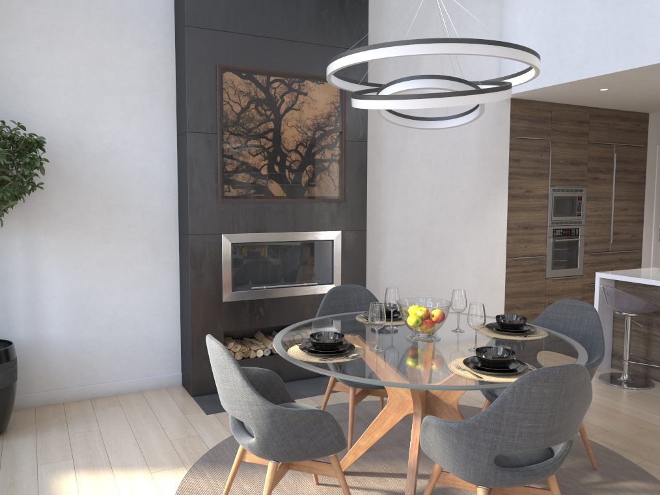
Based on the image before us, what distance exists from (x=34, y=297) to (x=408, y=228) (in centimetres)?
319

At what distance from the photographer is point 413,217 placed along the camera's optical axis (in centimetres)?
547

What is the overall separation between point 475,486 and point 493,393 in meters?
0.79

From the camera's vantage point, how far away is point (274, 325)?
4542mm

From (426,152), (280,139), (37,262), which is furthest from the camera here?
(426,152)

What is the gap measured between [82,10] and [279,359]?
2.92 meters

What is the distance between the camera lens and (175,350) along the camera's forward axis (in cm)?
452

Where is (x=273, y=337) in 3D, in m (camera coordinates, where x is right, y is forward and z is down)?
(-0.47, 4.74, 0.74)

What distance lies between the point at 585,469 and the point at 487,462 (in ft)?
4.54

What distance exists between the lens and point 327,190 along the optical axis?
15.2 feet

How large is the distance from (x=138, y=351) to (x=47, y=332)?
0.65 m

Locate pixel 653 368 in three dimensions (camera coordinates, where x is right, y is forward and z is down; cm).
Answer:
(264, 470, 98)

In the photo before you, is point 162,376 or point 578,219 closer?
point 162,376

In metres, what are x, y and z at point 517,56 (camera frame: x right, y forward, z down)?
(0.78, 2.38, -0.79)

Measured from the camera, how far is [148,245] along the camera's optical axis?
14.3ft

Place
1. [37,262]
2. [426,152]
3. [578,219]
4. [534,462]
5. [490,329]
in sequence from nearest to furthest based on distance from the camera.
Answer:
[534,462] < [490,329] < [37,262] < [426,152] < [578,219]

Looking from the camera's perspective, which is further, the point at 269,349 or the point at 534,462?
the point at 269,349

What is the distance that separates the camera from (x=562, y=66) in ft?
16.9

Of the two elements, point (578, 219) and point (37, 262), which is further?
point (578, 219)

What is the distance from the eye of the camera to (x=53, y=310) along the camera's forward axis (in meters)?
4.09

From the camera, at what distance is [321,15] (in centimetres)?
452

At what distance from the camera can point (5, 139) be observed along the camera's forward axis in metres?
3.45

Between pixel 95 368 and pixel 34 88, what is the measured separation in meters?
2.02
